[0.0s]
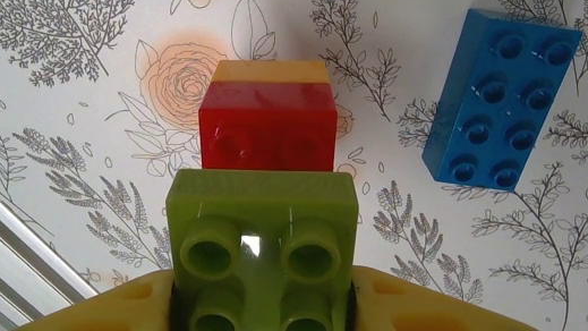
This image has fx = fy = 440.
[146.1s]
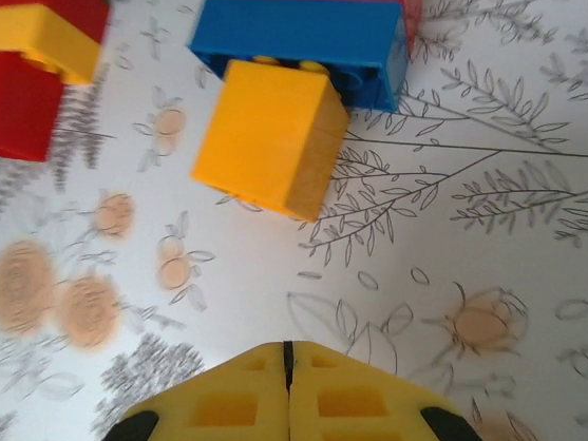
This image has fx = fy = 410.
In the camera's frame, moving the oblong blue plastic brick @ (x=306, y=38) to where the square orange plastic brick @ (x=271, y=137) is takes 0.010 m to the left, 0.028 m down and 0.002 m back.
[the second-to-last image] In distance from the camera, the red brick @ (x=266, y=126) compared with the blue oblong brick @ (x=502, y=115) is closer.
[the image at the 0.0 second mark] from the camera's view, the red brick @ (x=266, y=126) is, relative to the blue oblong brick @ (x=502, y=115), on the left.
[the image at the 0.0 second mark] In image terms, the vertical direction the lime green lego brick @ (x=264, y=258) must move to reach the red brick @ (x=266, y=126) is up.
